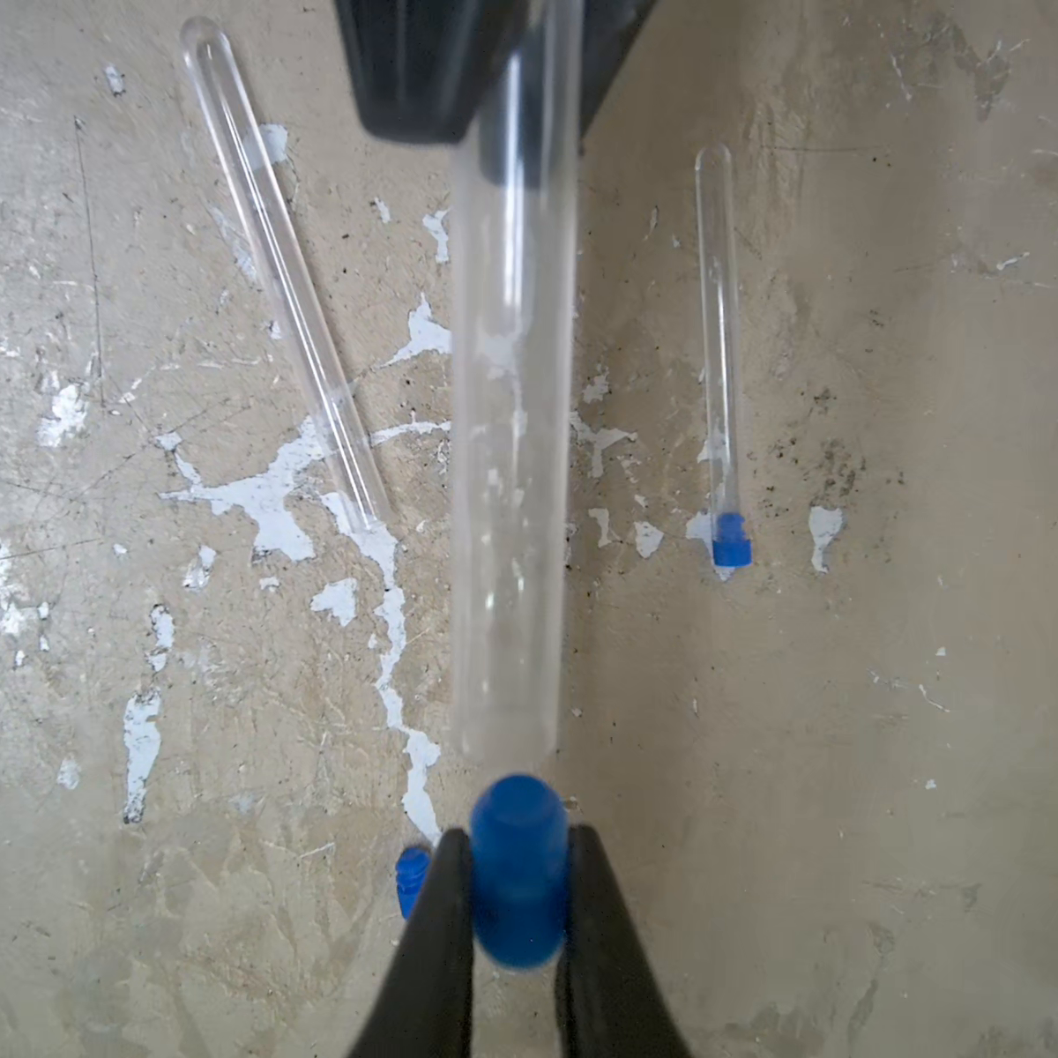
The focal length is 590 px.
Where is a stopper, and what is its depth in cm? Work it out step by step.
Location: (517, 880)
Edges: (472, 873), (567, 871)
Size in pixels = √((567 - 472)² + (873 - 871)²) = 95 px
Physical size ≈ 1.3 cm
Distance from the camera = focal length × physical size / size in pixels = 590 × 1.3 / 95 = 8.1 cm
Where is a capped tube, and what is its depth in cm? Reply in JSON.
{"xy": [720, 348], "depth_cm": 25.5}
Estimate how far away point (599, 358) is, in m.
0.237
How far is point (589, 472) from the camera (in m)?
0.241
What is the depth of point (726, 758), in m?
0.280
